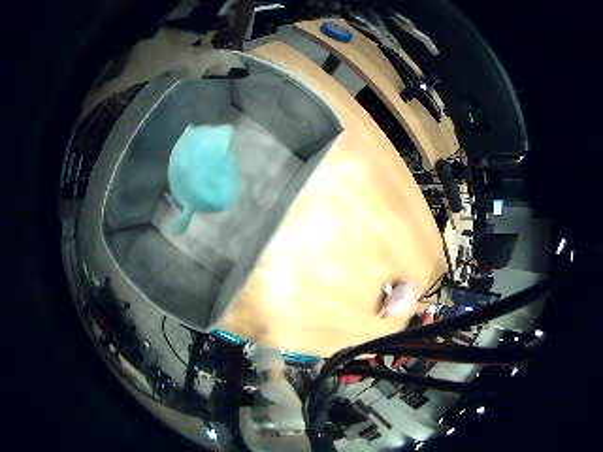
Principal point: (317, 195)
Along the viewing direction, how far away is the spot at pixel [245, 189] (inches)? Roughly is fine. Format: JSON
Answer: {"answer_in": 10}
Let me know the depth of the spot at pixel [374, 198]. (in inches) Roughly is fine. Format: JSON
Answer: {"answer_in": 16}
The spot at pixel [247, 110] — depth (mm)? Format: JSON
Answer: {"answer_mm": 224}
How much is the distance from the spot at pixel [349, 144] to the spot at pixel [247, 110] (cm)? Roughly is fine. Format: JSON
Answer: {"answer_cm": 27}
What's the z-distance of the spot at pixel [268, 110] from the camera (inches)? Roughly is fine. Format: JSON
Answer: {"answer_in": 8}
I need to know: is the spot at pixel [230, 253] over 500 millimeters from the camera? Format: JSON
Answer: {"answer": false}
